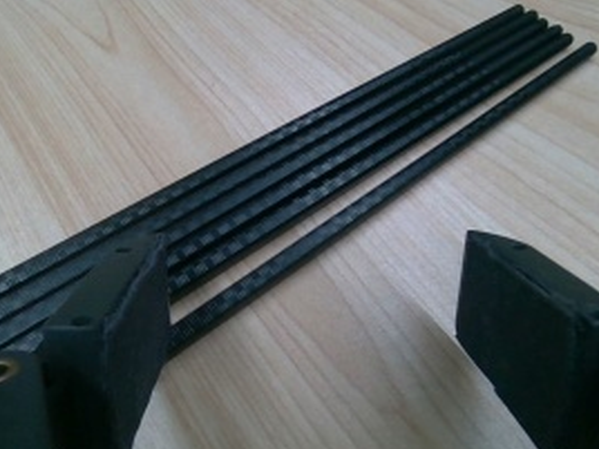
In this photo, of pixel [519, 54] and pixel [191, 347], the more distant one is pixel [519, 54].
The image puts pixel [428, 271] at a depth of 11.9cm.
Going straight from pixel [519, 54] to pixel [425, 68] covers 3.1cm.
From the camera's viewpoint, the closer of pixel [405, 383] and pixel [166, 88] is pixel [405, 383].
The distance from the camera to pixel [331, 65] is 15.6cm.
